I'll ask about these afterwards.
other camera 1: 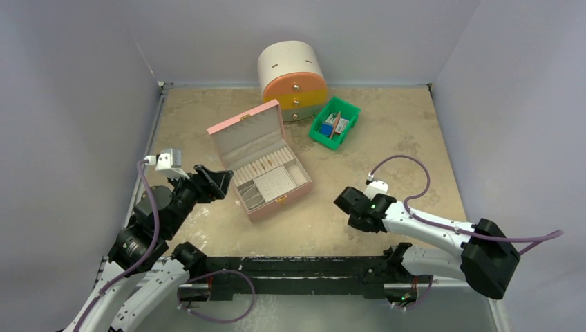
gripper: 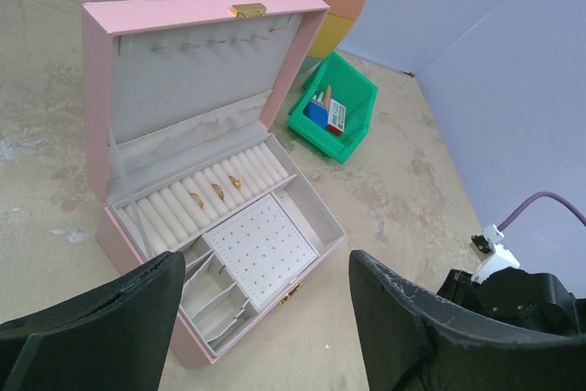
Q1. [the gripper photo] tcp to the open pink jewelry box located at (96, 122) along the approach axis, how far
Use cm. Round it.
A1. 13 centimeters.

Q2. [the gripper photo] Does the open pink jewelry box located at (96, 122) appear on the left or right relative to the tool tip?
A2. Left.

